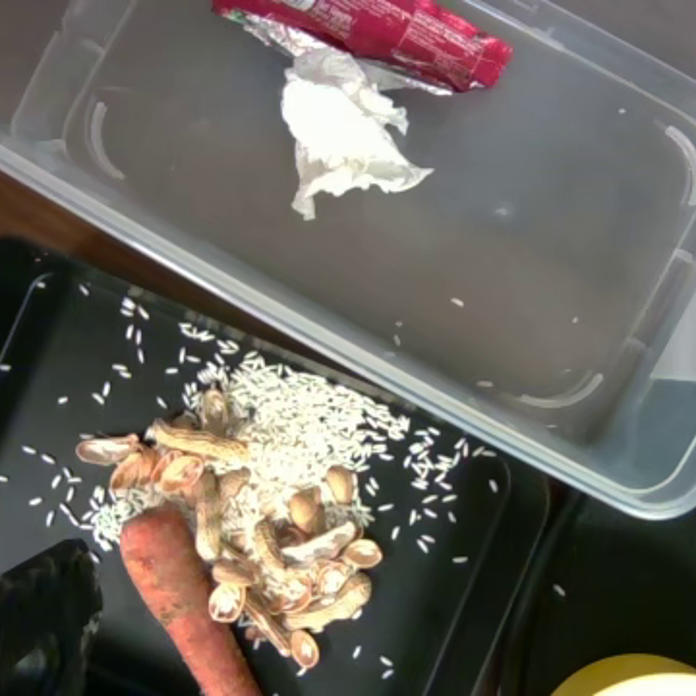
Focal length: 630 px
The black tray at (x=26, y=341) would end up on which side, right or left, if the picture were turned through 180°? right
After exchanging the two side halves of this picture, would the right half contain the part of the black tray at (x=26, y=341)? yes
